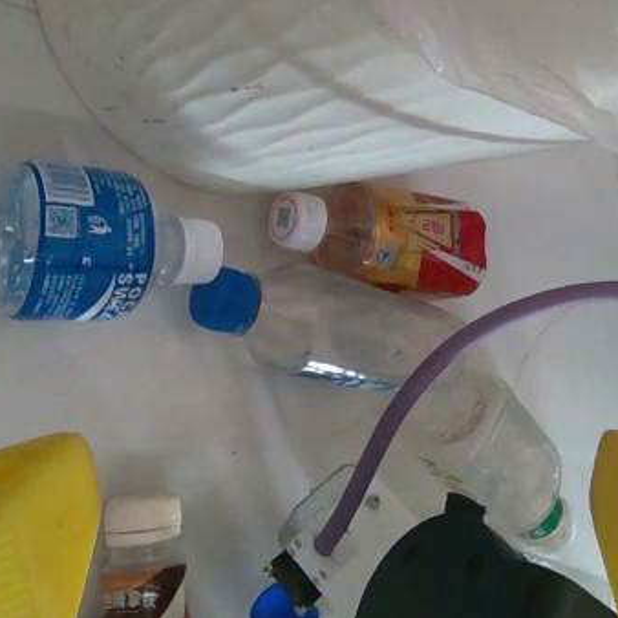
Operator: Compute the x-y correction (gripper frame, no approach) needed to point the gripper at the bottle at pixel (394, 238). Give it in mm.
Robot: right: 29, down: 112
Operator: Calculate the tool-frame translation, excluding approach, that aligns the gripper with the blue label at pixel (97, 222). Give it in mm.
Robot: left: 92, down: 53
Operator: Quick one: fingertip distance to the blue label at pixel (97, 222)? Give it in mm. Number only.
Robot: 203
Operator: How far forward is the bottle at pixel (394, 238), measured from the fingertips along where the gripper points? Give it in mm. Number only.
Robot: 269
